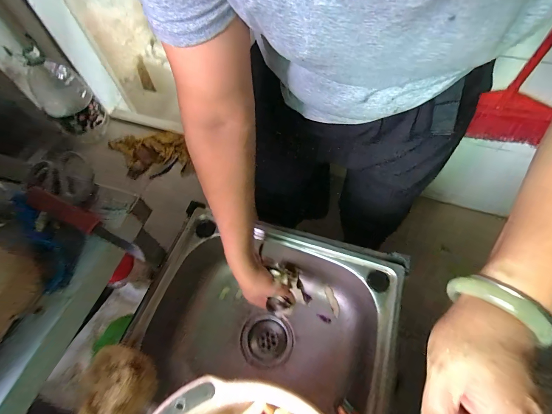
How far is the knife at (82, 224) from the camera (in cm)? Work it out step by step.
Edges: (25, 192), (142, 251)
True size across the view: about 17.7 cm
Size in pixels = sqrt((142 - 25)^2 + (251 - 192)^2) = 131 px
Focal length: about 280 px
Depth = focal length * true size / size in pixels = 280 * 17.7 / 131 = 37.8 cm
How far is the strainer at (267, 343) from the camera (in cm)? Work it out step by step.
Edges: (266, 312), (266, 368)
True size across the view: about 12.2 cm
Size in pixels = 368 - 312 = 56 px
Depth = focal length * true size / size in pixels = 280 * 12.2 / 56 = 61.0 cm
